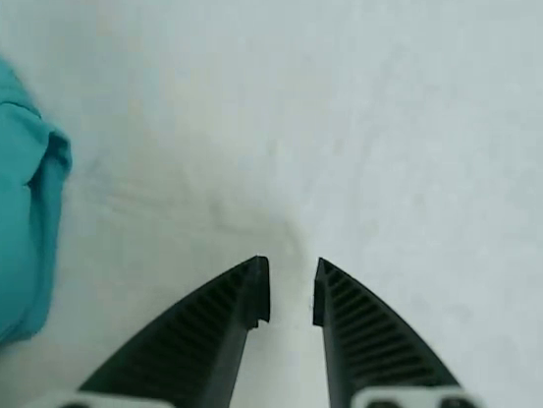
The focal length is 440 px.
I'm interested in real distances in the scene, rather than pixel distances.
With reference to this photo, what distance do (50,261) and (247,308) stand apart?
7.9 cm

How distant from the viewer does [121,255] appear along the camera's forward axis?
156mm

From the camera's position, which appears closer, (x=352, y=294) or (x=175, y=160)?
(x=352, y=294)

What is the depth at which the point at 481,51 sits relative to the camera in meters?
0.146

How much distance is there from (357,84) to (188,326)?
96 millimetres

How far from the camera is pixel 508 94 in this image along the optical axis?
0.144 metres

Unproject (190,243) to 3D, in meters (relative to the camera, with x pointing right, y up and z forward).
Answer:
(-0.028, -0.013, 0.153)

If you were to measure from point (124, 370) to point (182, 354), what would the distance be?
12 millimetres

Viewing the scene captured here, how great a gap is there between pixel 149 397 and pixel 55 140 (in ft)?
0.340

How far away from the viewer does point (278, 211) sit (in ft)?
0.494

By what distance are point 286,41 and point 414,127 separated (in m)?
0.052

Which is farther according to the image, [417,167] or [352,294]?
[417,167]

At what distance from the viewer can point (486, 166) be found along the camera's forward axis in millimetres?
144

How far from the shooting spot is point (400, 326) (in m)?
0.100

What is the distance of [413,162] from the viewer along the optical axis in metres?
0.147

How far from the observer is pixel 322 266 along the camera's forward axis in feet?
0.414

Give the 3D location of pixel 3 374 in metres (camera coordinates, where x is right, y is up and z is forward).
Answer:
(-0.094, -0.060, 0.159)

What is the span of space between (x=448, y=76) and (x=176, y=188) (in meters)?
0.099

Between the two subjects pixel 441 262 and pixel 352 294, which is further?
pixel 441 262

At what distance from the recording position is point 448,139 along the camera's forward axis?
0.146 metres

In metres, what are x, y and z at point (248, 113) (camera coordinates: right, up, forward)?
(-0.008, 0.031, 0.153)
